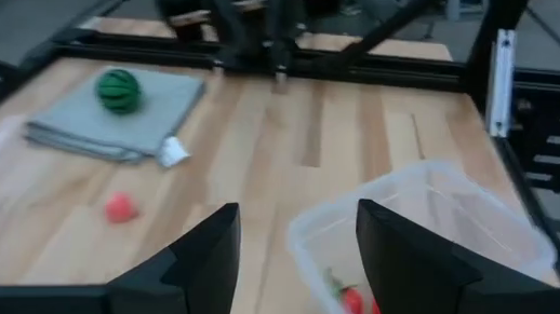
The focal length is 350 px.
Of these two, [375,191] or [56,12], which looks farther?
[56,12]

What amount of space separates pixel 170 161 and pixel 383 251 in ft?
1.235

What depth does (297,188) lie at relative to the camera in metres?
0.409

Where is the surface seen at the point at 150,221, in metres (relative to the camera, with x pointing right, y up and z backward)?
(-0.137, -0.069, -0.365)

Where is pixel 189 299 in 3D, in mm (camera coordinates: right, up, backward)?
(-15, -24, -59)

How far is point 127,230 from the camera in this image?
35.6 cm

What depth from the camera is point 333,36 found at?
732 mm

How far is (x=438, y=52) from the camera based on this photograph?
2.215 feet

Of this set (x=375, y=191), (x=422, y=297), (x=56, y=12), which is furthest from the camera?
(x=56, y=12)

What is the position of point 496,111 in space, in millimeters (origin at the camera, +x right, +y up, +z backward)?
(303, 64, -502)

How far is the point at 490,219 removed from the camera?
303mm

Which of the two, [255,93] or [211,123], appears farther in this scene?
[255,93]

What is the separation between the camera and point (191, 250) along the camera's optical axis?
0.071m

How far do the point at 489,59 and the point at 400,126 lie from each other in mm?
175

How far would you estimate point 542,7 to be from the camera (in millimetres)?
3003

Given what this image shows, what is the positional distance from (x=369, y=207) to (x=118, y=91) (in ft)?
1.468

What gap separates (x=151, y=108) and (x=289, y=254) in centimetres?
29.9

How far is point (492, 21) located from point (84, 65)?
2.160 ft

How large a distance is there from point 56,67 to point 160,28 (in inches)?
8.70

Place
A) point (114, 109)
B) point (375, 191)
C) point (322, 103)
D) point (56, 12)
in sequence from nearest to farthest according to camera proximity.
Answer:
point (375, 191)
point (114, 109)
point (322, 103)
point (56, 12)

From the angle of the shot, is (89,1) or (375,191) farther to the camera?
(89,1)

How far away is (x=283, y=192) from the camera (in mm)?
404

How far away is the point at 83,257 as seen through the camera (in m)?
0.330
